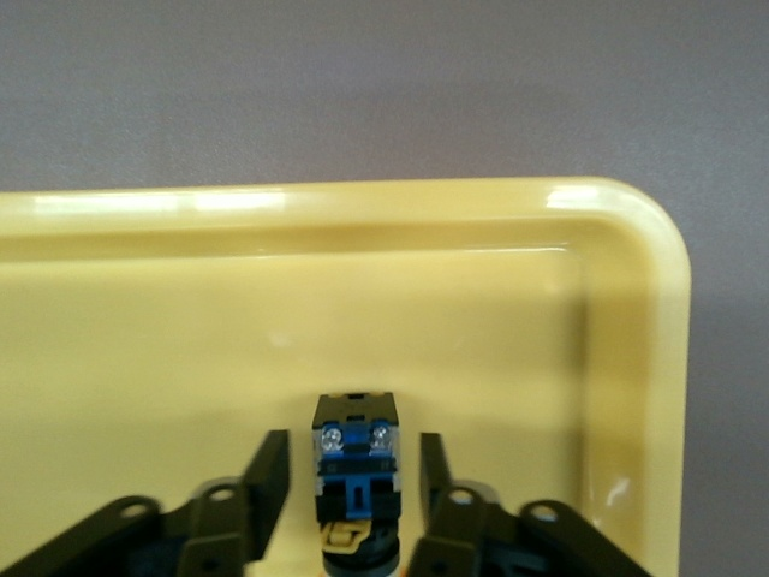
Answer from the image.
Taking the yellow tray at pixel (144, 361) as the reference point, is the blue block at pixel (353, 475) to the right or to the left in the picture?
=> right
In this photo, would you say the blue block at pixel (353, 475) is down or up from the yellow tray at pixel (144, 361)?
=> down
